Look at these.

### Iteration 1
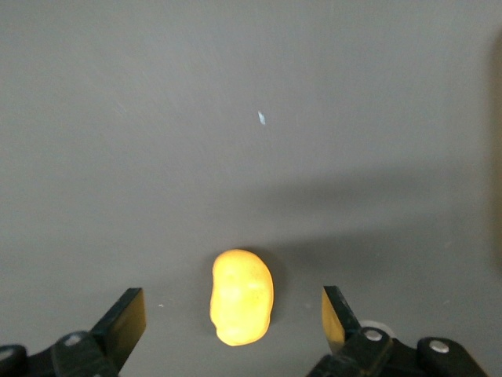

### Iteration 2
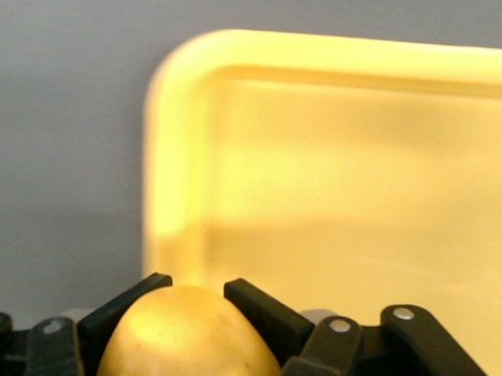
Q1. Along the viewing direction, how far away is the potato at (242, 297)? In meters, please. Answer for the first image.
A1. The camera is 0.271 m from the potato at (242, 297).

